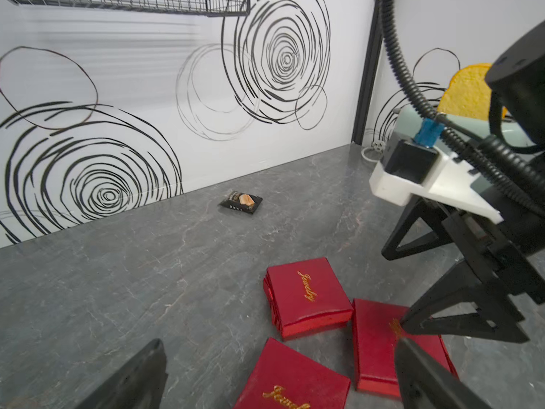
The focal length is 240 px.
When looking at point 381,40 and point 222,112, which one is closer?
point 222,112

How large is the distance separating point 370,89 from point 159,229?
723mm

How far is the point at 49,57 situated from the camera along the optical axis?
1.312ft

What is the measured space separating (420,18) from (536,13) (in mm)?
230

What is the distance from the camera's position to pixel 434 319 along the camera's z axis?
0.652 ft

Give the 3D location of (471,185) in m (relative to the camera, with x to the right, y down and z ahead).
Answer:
(0.155, -0.014, 0.184)

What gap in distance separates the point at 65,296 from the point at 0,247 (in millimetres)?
230

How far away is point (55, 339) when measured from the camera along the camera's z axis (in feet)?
0.95

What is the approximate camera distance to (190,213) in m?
0.49

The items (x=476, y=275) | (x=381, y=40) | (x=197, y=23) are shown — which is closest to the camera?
(x=476, y=275)

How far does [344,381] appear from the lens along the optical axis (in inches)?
8.49

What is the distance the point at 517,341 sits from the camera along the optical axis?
165mm

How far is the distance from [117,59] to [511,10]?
0.77 meters

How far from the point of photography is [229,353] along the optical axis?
0.890 ft

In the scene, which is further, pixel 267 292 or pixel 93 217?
pixel 93 217

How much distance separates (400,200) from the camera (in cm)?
19.1

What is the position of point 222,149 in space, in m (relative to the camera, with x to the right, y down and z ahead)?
(-0.123, -0.129, 0.616)

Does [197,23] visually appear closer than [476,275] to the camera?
No

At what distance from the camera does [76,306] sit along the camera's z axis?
1.064 feet

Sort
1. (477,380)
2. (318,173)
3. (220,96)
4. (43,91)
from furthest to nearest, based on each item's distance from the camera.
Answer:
(318,173) → (220,96) → (43,91) → (477,380)

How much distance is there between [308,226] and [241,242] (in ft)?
0.42

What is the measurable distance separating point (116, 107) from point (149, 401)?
519mm

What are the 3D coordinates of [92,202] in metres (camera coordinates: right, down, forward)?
(-0.363, -0.003, 0.506)
